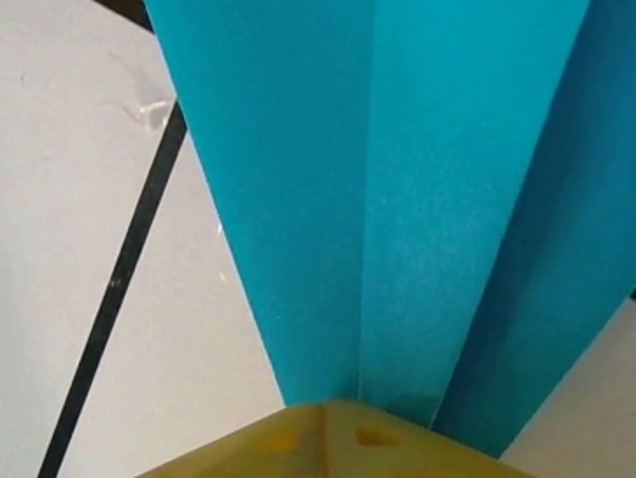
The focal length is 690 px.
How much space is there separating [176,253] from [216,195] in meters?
0.01

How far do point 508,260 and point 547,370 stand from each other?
1.4cm

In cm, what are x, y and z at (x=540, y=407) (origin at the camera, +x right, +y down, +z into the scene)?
(2.7, 2.0, 8.4)

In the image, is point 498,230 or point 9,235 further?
point 9,235

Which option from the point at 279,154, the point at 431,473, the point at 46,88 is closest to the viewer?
the point at 431,473

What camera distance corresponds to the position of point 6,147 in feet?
0.40

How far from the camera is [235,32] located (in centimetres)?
9.5

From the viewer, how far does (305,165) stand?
0.307 feet

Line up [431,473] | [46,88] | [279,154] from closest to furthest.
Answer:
1. [431,473]
2. [279,154]
3. [46,88]

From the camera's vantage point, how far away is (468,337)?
8.7cm

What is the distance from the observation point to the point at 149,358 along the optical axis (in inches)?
4.42

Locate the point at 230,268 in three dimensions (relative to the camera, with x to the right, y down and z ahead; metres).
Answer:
(-0.013, 0.004, 0.103)

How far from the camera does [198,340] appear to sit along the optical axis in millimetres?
107

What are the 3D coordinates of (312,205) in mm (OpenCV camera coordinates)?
(-1, -5, 94)

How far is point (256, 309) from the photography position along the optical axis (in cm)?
10.0

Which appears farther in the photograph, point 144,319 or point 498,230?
point 144,319

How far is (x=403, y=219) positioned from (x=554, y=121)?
0.071 ft

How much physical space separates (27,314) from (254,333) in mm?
49

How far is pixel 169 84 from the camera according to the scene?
4.09 inches

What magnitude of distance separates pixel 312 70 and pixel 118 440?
0.229ft

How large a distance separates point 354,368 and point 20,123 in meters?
0.07

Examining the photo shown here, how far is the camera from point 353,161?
3.56 inches

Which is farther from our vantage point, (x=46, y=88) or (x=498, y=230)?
(x=46, y=88)
